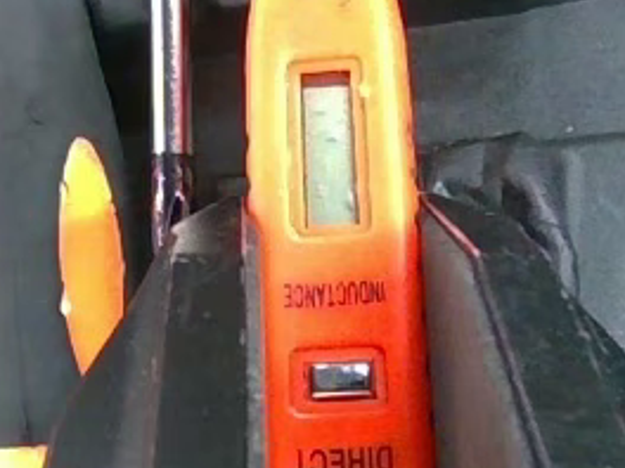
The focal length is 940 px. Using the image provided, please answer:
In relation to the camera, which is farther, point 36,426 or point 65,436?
point 36,426

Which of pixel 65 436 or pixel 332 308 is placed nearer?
pixel 65 436

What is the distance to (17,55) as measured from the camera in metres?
0.101

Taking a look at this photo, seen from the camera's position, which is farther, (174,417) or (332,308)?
(332,308)

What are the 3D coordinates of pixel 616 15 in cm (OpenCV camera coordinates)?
(3.5, -2.5, 10.7)

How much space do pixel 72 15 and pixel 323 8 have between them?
0.029 meters

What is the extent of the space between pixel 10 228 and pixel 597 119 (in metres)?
0.066

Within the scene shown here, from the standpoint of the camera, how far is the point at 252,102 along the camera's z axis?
0.095 m

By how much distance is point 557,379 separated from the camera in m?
0.068

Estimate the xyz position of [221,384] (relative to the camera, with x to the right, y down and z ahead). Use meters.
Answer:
(-0.007, 0.011, 0.068)

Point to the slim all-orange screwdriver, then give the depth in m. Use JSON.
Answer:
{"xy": [330, 199], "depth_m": 0.090}

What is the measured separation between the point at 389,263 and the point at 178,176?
30 mm

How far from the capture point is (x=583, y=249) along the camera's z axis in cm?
10.4

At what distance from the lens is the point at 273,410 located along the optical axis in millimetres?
88

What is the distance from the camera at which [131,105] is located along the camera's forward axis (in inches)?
4.25

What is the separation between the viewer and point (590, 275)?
0.338 ft

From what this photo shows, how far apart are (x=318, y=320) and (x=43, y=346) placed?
0.030 meters

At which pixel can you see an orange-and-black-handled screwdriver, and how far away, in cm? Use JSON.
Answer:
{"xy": [13, 225], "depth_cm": 9.9}

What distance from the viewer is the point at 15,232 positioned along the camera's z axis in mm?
98
